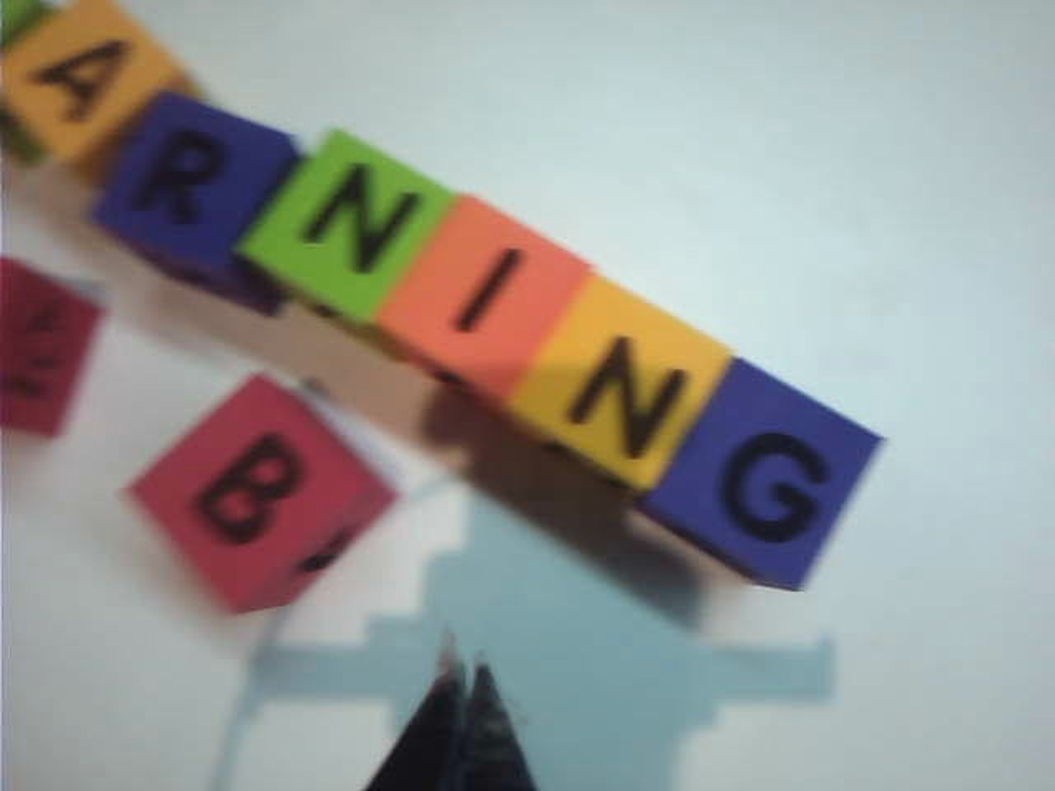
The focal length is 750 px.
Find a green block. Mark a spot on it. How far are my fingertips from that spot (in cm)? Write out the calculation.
Where the fingertips would meet: pixel (467, 684), depth ≈ 9.6 cm
Green block: pixel (353, 215), depth ≈ 24.0 cm
Forward = object depth - fingertip depth = 24.0 - 9.6 = 14.4 cm
Right of the fingertips ≈ -5.0 cm
Down from the fingertips ≈ -9.4 cm
Straight-line distance = √(forward² + right² + down²) = √(14.4² + (-5.0)² + (-9.4)²) = 17.9 cm
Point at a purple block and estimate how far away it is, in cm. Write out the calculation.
Pixel: (755, 485)
Opposite edges: (715, 554), (804, 396)
Apparent size = √((804 - 715)² + (554 - 396)²) = 181 px
Actual size ≈ 5.4 cm
Distance = focal length · actual size / apparent size = 750 · 5.4 / 181 = 22.4 cm
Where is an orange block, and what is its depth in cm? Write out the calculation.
Pixel: (488, 287)
Opposite edges: (435, 366), (526, 229)
Apparent size = √((526 - 435)² + (366 - 229)²) = 164 px
Actual size ≈ 5.2 cm
Distance = focal length · actual size / apparent size = 750 · 5.2 / 164 = 23.8 cm
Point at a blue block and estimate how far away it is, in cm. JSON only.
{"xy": [195, 173], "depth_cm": 24.5}
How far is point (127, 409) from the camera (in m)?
0.279
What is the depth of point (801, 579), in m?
0.212
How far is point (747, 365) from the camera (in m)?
0.227
